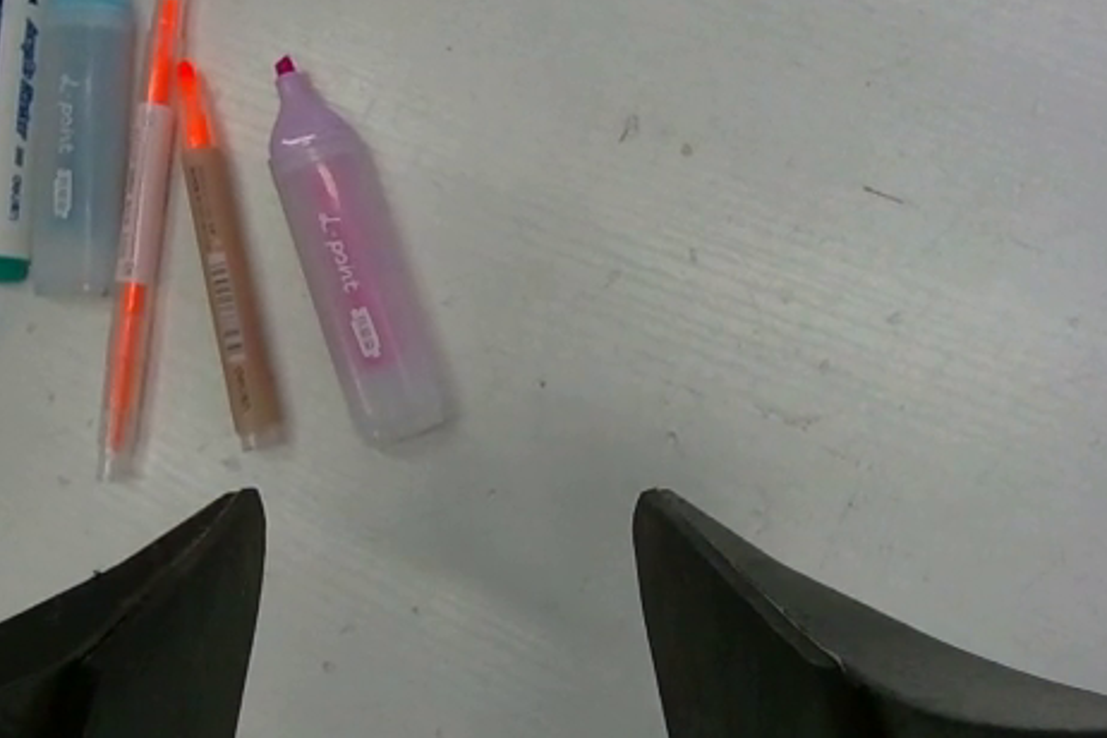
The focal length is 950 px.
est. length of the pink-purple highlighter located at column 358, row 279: 10.3 centimeters
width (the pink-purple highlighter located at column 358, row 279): 2.4 centimeters
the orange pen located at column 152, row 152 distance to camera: 25.1 centimeters
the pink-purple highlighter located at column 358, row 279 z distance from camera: 23.6 centimeters
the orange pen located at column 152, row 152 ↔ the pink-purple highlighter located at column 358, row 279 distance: 6.9 centimeters
